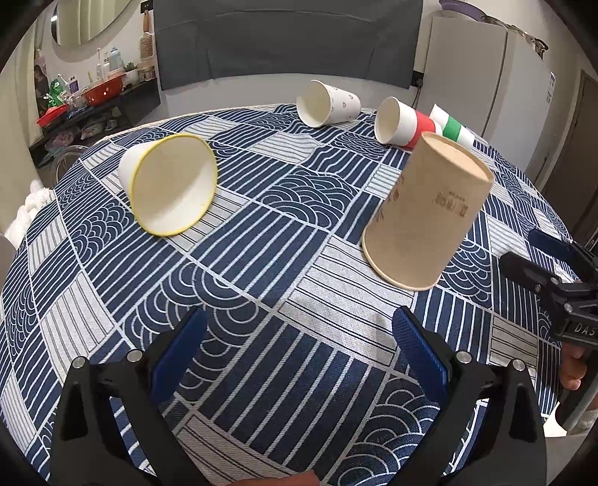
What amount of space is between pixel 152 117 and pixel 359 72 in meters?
0.958

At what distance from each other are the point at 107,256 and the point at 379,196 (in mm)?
253

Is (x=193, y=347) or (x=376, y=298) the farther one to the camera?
(x=376, y=298)

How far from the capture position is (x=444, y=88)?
70.3 cm

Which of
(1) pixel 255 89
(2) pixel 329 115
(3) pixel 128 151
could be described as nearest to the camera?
(3) pixel 128 151

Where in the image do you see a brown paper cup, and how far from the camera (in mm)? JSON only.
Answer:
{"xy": [426, 213], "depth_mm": 108}

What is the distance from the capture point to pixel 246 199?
7.70 inches

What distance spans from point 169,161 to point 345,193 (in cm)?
15.3

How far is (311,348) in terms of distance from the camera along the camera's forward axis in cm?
11.6

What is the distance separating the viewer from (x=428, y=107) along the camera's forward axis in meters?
0.852

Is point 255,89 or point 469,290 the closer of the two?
point 469,290

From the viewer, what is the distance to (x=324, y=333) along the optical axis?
0.400 ft

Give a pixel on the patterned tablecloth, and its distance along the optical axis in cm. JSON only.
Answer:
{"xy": [284, 262], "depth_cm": 15.3}

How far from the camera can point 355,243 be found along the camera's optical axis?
168 mm

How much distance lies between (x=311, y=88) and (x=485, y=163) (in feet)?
1.222

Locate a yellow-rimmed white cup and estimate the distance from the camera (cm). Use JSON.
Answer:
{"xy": [171, 182], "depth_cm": 15.3}

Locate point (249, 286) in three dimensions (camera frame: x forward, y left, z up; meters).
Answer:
(0.139, 0.030, -0.026)

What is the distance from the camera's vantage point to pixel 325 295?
138 mm

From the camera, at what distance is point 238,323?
12.2 cm

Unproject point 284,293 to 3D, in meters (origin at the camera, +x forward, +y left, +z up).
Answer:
(0.138, 0.008, -0.030)
